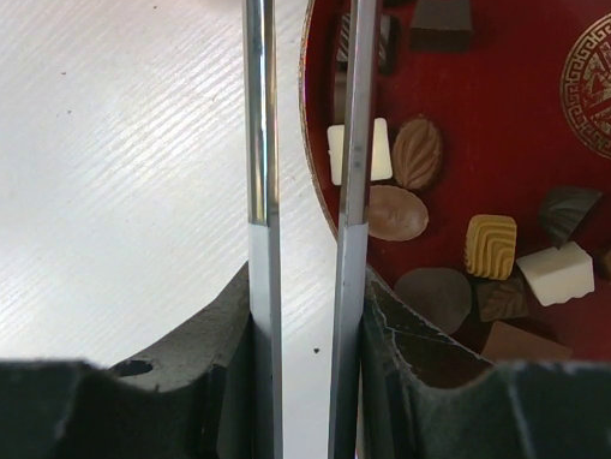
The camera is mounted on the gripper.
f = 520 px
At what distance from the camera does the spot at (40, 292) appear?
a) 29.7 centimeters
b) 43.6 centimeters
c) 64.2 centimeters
a)
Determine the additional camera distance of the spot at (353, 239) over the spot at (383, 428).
2.2 centimeters
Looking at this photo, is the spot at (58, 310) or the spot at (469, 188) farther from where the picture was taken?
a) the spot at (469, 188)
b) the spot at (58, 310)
b)
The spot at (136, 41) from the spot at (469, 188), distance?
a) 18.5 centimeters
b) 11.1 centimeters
a)
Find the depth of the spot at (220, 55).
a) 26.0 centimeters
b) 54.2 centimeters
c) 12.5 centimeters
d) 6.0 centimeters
a)
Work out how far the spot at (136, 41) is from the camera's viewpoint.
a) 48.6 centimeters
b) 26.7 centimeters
b)
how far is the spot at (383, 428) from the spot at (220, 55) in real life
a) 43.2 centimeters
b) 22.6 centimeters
b)
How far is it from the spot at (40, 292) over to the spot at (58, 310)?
1.5 centimeters
